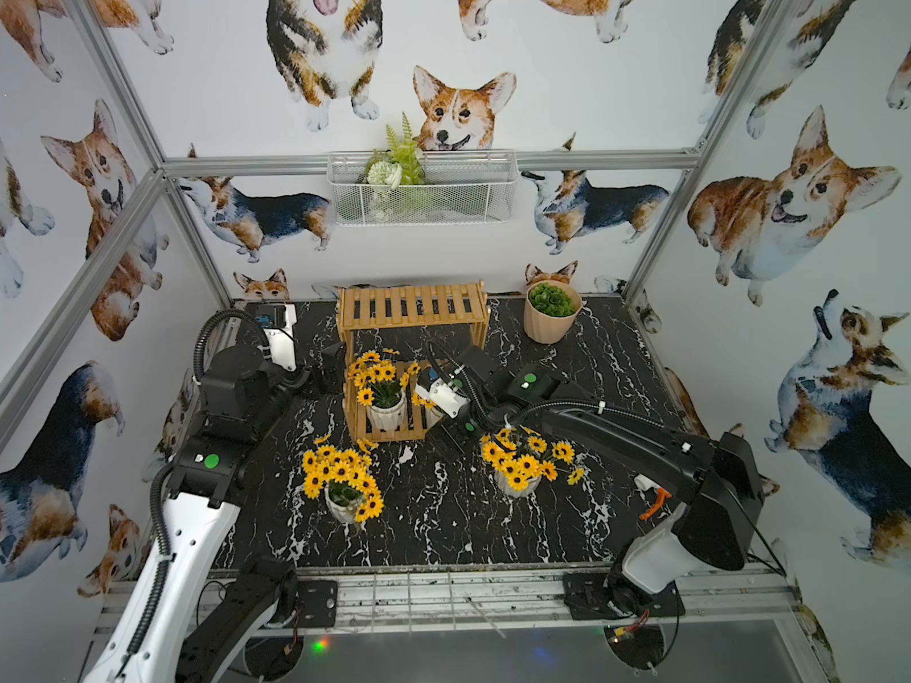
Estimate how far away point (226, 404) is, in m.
0.464
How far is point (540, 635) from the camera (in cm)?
73.1
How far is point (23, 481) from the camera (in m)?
0.597
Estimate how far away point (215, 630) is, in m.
0.528
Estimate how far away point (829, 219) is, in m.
0.695
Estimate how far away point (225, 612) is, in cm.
56.3
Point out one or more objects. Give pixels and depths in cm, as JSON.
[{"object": "green fern white flower", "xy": [401, 164], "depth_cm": 83.5}, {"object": "white wire mesh basket", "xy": [472, 186], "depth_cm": 86.0}]
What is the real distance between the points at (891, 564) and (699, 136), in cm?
83.0
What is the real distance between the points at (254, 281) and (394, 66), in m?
0.688
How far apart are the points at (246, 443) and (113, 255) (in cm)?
52.2
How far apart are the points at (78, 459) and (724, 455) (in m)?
0.917
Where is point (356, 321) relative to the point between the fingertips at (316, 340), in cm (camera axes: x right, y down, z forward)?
4.7, -3.4, 13.8
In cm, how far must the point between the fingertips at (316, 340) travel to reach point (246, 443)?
22.2
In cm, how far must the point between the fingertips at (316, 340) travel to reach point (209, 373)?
22.6
